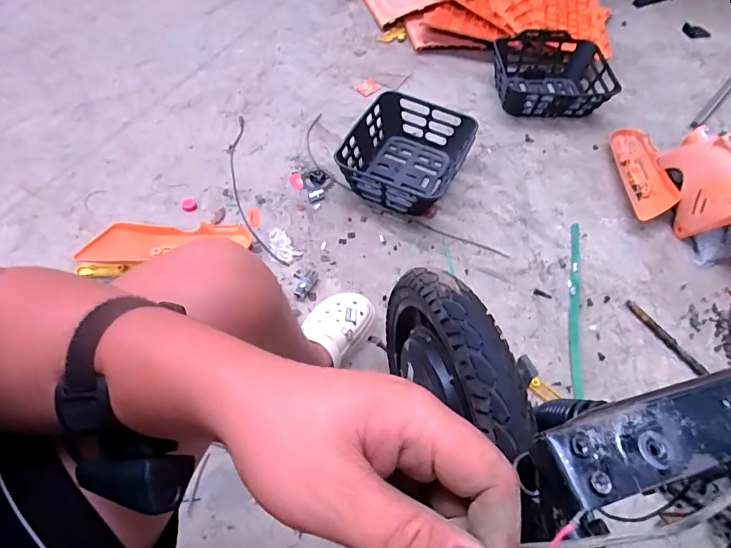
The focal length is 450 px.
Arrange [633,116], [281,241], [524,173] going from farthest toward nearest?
[633,116]
[524,173]
[281,241]

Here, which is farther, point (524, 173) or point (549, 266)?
point (524, 173)

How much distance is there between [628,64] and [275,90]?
1.27 m

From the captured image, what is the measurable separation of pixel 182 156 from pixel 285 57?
0.62 metres

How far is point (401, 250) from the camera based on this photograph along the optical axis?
1075mm

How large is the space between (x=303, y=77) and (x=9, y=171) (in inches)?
31.94

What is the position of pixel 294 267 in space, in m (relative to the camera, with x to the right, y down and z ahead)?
(-0.160, -0.015, 1.019)

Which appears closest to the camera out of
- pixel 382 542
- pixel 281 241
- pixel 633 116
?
pixel 382 542

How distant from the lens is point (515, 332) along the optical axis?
966 mm

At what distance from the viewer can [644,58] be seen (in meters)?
1.68

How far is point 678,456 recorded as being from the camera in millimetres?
209

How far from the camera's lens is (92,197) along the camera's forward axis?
41.82 inches

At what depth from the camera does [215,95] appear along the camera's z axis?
4.219 feet

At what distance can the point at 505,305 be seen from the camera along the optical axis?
1.01 meters

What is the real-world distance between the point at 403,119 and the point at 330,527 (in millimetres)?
1226

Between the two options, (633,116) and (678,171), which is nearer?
(678,171)

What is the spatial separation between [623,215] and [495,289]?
1.537ft

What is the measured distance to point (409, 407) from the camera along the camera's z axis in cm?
17.6

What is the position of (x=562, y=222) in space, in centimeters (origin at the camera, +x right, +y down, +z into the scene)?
(51.1, -13.4, 117.5)

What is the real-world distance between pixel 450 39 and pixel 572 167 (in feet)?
2.27

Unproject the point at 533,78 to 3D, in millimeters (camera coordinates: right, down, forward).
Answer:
(584, -679, 1574)

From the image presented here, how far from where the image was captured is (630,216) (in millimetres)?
1205
